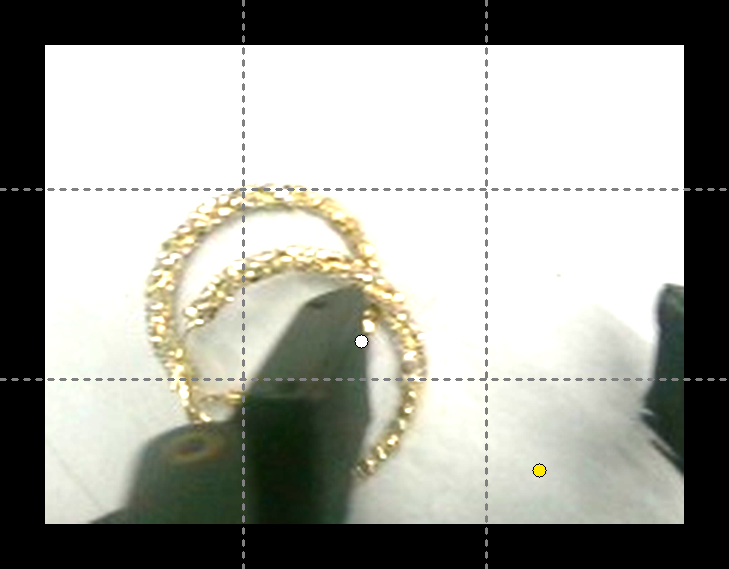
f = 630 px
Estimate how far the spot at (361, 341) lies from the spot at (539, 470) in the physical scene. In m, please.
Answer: 0.043
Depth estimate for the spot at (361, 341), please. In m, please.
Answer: 0.089
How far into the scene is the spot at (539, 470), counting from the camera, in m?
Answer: 0.107
